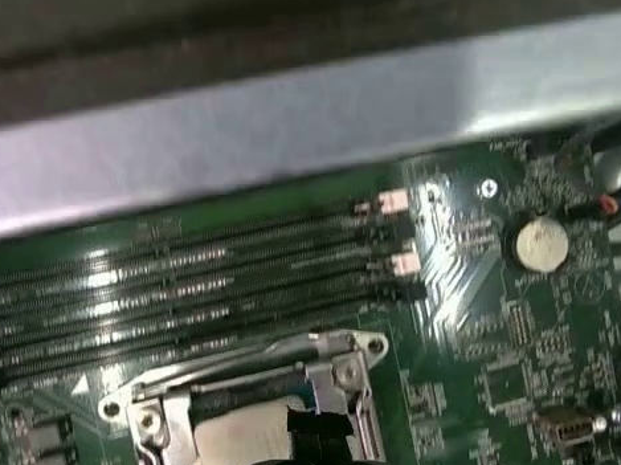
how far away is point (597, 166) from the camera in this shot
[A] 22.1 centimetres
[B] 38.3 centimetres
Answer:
[A]
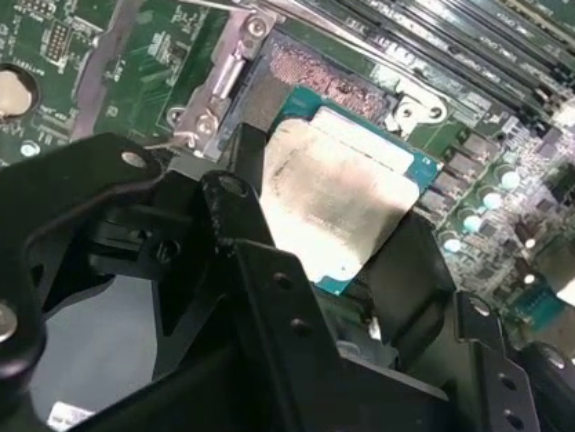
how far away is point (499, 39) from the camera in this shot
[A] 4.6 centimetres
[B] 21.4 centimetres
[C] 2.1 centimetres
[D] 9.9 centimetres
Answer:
[B]
